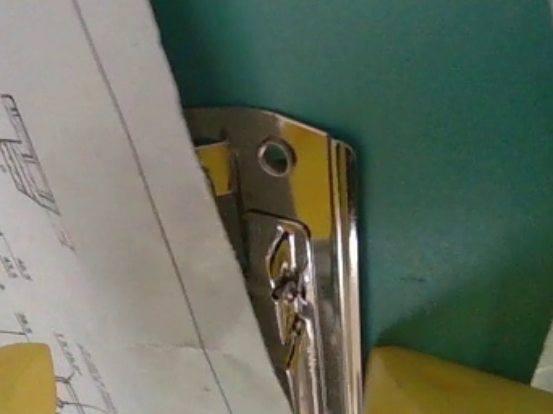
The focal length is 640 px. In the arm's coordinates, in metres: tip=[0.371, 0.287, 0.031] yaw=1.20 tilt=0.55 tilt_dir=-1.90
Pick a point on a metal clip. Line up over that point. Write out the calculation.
Metal clip: pixel (309, 246)
Going straight down, the gripper lands at: (237, 338)
Offset right in the picture ≈ 0.010 m
Offset up in the picture ≈ 0.021 m
Picture right, in the arm's axes = (cos(yaw), sin(yaw)) = (cos(1.20), sin(1.20)) = (0.362, 0.932)
Picture up, in the arm's axes = (-sin(yaw), cos(yaw)) = (-0.932, 0.362)
Move = offset right × picture right + offset up × picture up = 0.010 × (0.362, 0.932) + 0.021 × (-0.932, 0.362) = (-0.016, 0.017) m
Target = tip + move = (0.371, 0.287) + (-0.016, 0.017) = (0.355, 0.304) m
Length of the move = √((-0.016)² + 0.017²) = 0.023 m
Lined up before moving (within 0.02 m)? 0.023 ≥ 0.02, so no
